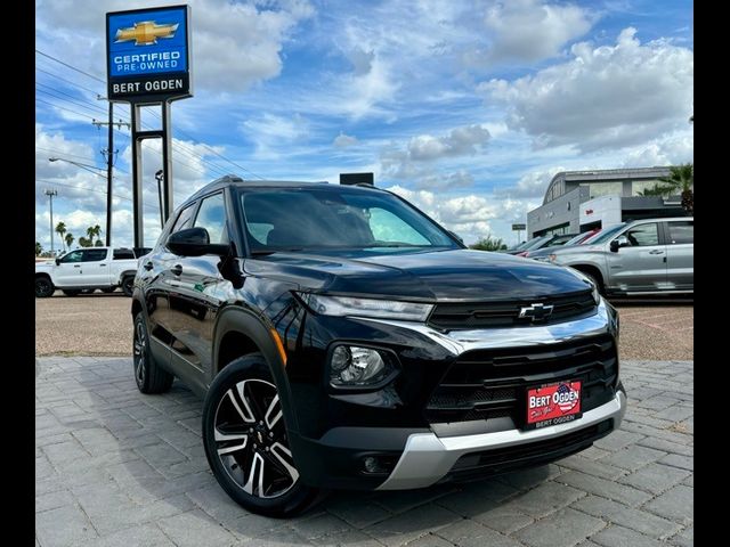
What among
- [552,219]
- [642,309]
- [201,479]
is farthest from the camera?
[552,219]

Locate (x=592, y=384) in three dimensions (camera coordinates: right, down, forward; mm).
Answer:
(1070, 523, 2693)

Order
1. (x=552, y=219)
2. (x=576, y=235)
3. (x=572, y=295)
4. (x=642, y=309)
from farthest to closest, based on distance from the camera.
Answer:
(x=552, y=219), (x=576, y=235), (x=642, y=309), (x=572, y=295)

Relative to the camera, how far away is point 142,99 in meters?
24.3

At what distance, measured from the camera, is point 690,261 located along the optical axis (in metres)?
11.0

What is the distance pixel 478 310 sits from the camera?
241 centimetres

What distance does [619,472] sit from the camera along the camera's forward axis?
10.7 ft

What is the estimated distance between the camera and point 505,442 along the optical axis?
2357mm

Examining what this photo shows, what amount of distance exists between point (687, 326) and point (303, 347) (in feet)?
27.1

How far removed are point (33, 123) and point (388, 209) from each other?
8.61 ft

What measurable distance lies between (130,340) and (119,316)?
3892 mm

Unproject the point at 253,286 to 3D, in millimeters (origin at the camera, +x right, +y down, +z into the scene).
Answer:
(-555, 65, 2857)

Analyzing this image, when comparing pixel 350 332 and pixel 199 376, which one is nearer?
pixel 350 332

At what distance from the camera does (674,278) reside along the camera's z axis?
11.0 metres

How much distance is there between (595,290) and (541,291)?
0.58 metres

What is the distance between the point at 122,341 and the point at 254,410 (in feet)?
22.4

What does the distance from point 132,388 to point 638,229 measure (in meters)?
9.75

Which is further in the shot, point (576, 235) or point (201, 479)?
point (576, 235)

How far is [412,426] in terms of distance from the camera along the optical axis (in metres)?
2.28

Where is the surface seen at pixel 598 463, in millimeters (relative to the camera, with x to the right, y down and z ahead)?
(1377, 1121, 3383)

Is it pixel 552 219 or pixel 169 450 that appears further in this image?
pixel 552 219

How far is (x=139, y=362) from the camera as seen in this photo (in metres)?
5.51

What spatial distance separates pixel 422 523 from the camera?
8.71 ft
